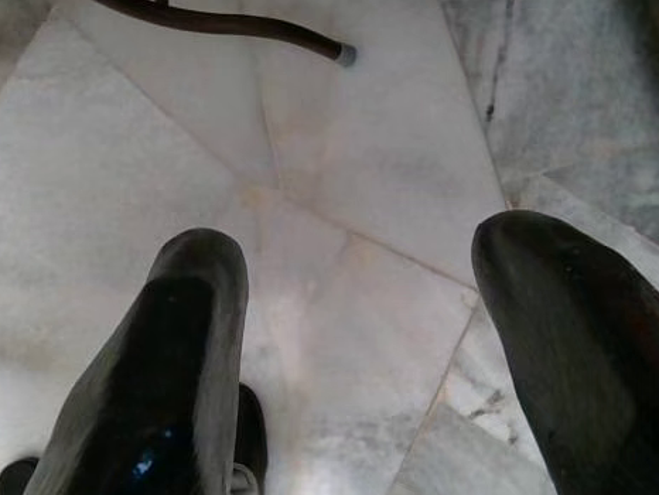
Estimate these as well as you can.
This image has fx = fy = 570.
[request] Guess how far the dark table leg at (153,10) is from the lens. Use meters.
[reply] About 0.562 m.
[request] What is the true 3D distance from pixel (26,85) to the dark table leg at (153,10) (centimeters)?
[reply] Estimated: 23.0 cm.
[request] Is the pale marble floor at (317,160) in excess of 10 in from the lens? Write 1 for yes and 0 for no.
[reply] 1
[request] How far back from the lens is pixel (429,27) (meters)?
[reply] Close to 0.713 m.
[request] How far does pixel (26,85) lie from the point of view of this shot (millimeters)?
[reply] Maybe 679 mm.
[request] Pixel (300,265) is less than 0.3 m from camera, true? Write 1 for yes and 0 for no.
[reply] 0
